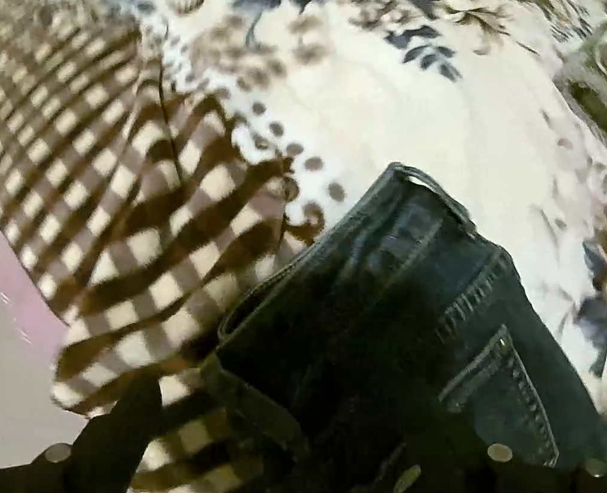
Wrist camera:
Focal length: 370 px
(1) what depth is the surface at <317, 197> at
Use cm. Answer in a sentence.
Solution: In camera coordinates, the surface at <317, 197> has a depth of 19.2 centimeters.
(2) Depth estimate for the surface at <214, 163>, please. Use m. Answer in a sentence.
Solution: In camera coordinates, the surface at <214, 163> has a depth of 0.190 meters.
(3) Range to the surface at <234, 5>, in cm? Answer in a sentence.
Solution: The distance from the camera to the surface at <234, 5> is 24.1 centimeters.
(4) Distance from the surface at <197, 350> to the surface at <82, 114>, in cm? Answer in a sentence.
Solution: Between the surface at <82, 114> and the surface at <197, 350>, the distance is 17.3 centimeters.
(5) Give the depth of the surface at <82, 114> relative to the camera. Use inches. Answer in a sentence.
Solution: The surface at <82, 114> appears at a camera distance of 7.8 inches.
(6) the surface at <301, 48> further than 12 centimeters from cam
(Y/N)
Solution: Y.
